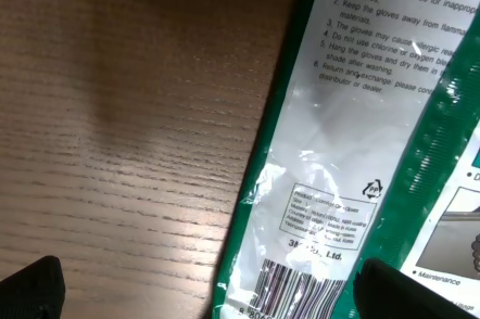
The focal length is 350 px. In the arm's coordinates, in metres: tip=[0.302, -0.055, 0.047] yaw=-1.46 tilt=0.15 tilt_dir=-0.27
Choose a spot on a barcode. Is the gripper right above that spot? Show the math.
Barcode: pixel (295, 298)
Where the gripper would land: (198, 189)
Error right in the image ≈ 0.043 m
Error up in the image ≈ -0.050 m
Image right, in the arm's axes = (cos(yaw), sin(yaw)) = (cos(-1.46), sin(-1.46)) = (0.111, -0.994)
Image up, in the arm's axes = (-sin(yaw), cos(yaw)) = (0.994, 0.111)
Move = error right * image right + error up * image up = 0.043 * (0.111, -0.994) + (-0.050) * (0.994, 0.111) = (-0.045, -0.048) m
Target = tip + move = (0.302, -0.055) + (-0.045, -0.048) = (0.257, -0.103) m
Length of the move = sqrt((-0.045)^2 + (-0.048)^2) = 0.066 m
Lined up (within 0.02 m)? 0.066 >= 0.02, so no
